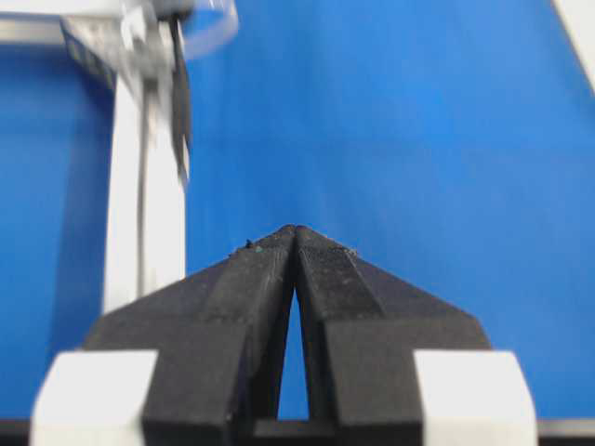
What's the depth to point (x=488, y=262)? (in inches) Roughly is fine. 11 in
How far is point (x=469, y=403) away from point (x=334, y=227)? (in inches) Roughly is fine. 9 in
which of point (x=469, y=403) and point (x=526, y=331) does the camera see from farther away point (x=526, y=331)
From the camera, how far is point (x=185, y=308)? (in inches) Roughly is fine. 3 in
